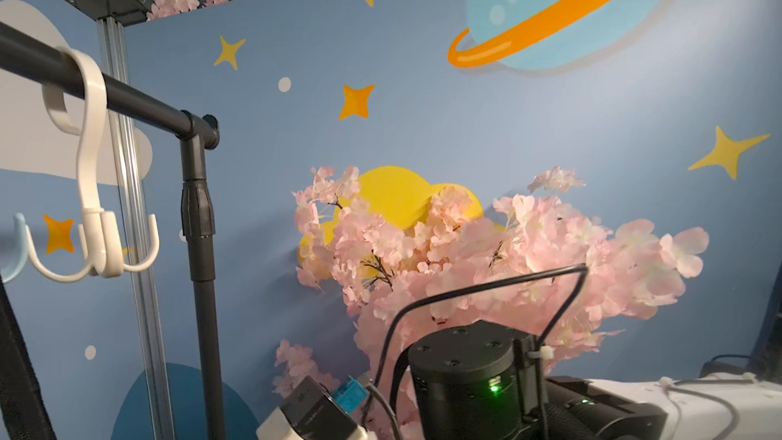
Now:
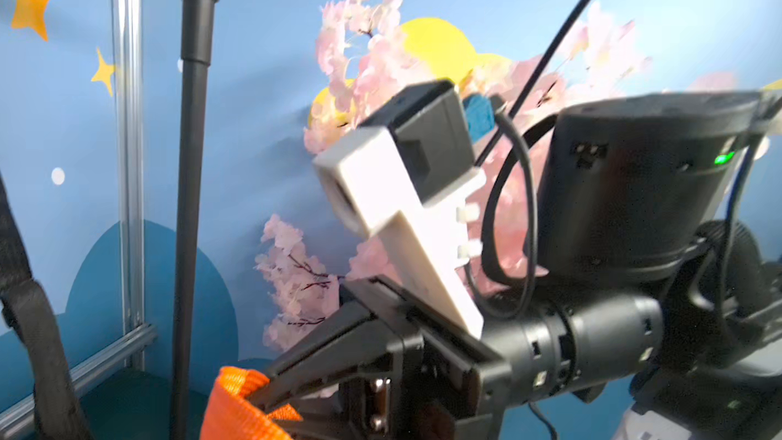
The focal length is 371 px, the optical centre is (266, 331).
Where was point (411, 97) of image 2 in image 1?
moved
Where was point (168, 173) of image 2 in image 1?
[183, 319]
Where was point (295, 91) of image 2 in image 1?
[285, 237]
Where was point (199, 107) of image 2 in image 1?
[210, 311]
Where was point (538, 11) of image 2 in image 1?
[474, 145]
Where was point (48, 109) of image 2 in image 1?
[78, 303]
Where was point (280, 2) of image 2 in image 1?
[258, 175]
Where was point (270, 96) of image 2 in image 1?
[262, 244]
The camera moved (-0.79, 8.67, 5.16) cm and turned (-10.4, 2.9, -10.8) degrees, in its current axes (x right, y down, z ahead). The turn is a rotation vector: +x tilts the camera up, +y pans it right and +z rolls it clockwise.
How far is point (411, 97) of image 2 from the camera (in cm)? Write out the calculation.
In image 1: it moved, so can't triangulate
Estimated depth ~ 13.4 cm
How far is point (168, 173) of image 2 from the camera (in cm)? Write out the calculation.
In image 1: (183, 319)
Lens distortion: small, but non-square pixels can throw off triangulation
Estimated depth ~ 72.4 cm
